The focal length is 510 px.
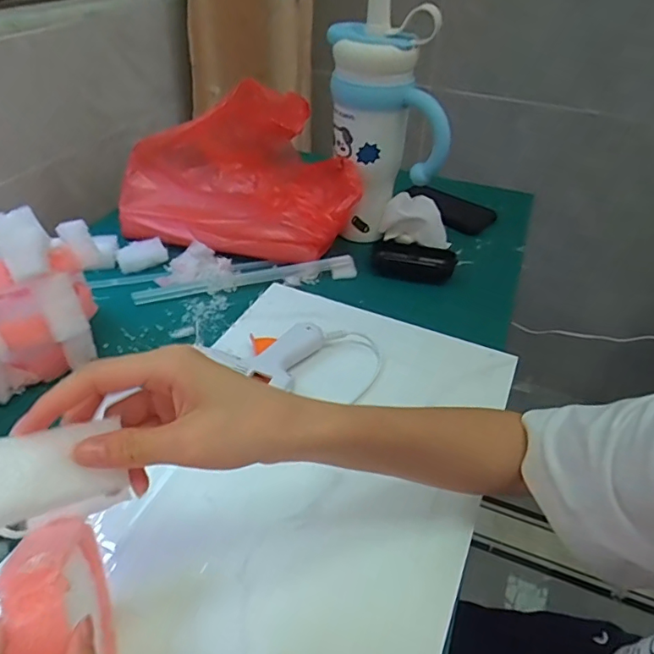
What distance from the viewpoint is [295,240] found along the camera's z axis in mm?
663

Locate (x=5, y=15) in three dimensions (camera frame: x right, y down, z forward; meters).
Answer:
(-0.419, -0.406, 0.687)

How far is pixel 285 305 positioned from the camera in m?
0.603

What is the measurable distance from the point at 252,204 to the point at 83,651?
1.729 ft

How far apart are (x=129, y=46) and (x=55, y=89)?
6.69 inches

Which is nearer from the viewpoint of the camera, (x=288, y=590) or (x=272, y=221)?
(x=288, y=590)

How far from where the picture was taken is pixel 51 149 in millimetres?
792

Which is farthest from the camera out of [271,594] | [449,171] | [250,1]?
[449,171]

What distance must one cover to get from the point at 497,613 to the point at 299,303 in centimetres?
38.9

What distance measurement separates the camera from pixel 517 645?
18.20 inches

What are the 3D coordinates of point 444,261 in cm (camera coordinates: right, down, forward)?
(15.5, -8.5, 67.4)

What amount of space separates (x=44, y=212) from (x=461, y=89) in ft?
2.940

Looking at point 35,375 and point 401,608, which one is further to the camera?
point 35,375

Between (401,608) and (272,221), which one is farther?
(272,221)

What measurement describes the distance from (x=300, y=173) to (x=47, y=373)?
15.12 inches

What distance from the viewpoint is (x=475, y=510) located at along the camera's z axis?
1.290 ft

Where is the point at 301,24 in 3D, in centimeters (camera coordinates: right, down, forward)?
(-4.6, -56.1, 96.6)

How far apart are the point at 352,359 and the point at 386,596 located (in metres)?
0.237

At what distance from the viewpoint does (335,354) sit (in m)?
0.541

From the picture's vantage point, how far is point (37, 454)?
0.221 m

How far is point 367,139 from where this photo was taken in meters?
0.631

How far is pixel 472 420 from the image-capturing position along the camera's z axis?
355 mm

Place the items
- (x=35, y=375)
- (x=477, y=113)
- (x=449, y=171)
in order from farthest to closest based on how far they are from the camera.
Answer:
(x=449, y=171) > (x=477, y=113) > (x=35, y=375)
